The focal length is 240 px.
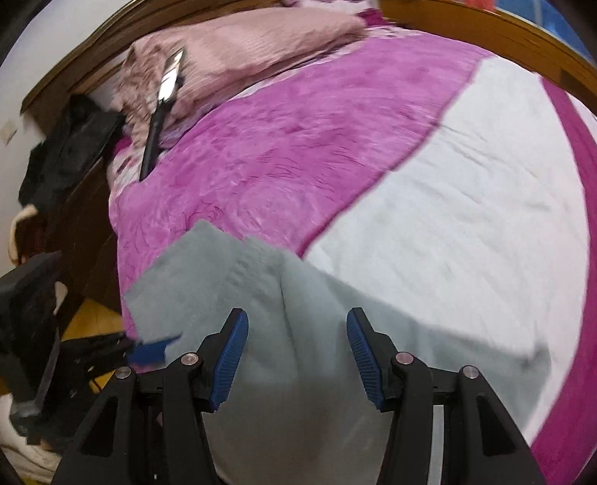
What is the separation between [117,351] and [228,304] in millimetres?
106

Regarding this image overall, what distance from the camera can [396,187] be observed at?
0.22 metres

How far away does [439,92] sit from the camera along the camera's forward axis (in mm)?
321

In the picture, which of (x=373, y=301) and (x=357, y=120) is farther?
(x=357, y=120)

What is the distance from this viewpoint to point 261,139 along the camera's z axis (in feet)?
1.06

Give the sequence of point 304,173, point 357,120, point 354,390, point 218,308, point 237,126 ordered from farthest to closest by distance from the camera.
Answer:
point 237,126
point 357,120
point 304,173
point 218,308
point 354,390

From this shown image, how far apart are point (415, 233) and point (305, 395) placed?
0.497 ft

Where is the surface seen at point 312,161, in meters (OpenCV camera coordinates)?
(0.016, -0.096, 0.269)

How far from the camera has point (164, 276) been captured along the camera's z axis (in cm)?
21.5

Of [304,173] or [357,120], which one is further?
[357,120]

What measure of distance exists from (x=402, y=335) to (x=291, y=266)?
97mm

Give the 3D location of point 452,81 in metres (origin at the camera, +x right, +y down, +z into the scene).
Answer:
(0.338, -0.362, 0.345)

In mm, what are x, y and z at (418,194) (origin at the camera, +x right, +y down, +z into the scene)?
(117, -48, 206)

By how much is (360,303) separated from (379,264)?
35 mm

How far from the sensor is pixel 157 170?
341 mm

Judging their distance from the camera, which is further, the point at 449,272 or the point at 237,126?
the point at 237,126

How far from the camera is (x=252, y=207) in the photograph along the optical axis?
24.2cm

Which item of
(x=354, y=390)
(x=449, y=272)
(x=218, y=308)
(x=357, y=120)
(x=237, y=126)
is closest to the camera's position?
(x=354, y=390)

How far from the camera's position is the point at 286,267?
18.3 cm

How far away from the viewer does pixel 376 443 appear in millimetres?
99

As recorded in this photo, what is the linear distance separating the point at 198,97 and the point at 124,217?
305 mm

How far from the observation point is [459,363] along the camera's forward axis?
0.12m

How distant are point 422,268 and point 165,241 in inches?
10.52
